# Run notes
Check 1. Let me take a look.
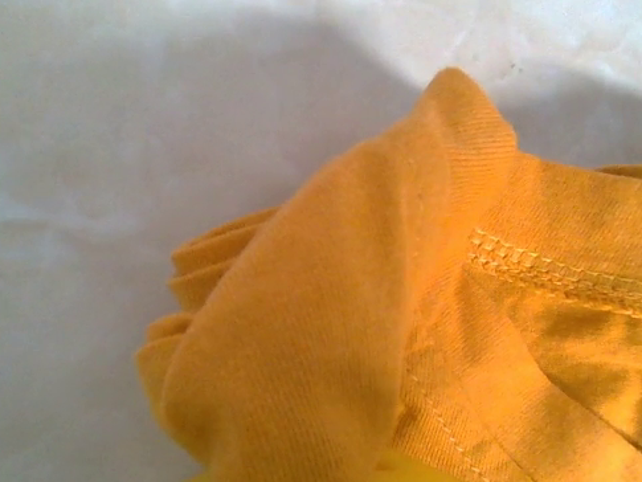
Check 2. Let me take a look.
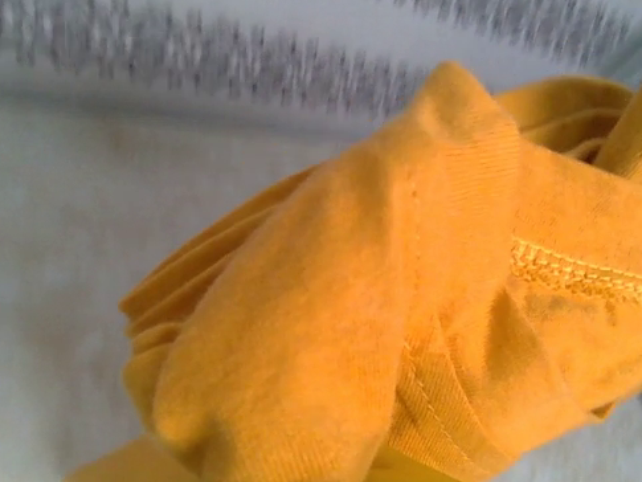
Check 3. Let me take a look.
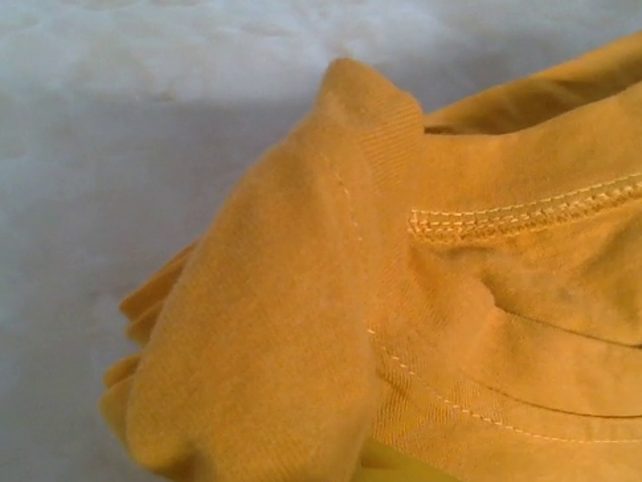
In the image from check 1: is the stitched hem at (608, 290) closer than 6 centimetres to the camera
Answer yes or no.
No
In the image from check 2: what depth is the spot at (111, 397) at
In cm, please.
Approx. 32.8 centimetres
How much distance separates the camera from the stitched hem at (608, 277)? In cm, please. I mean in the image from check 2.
Approx. 11.6 centimetres
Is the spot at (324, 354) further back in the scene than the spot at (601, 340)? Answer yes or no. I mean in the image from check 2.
No
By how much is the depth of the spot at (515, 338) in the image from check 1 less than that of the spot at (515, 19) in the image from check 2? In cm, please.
45.7 centimetres
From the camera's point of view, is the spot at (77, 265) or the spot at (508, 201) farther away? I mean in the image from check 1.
The spot at (508, 201)
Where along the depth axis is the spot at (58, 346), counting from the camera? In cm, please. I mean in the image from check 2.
Approx. 33.1 centimetres
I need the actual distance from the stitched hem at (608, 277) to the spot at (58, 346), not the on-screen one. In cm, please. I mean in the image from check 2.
Approx. 32.4 centimetres
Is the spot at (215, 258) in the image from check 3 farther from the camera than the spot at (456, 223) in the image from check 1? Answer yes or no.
No
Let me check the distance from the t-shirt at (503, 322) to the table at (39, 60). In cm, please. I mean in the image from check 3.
Approx. 17.4 centimetres
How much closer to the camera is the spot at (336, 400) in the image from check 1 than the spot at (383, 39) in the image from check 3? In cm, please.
19.1 centimetres
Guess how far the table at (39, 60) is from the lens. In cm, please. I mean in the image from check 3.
Approx. 18.3 centimetres
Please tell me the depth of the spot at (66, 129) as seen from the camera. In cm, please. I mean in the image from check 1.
Approx. 8.7 centimetres
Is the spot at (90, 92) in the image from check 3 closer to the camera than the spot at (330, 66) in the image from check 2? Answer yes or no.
Yes
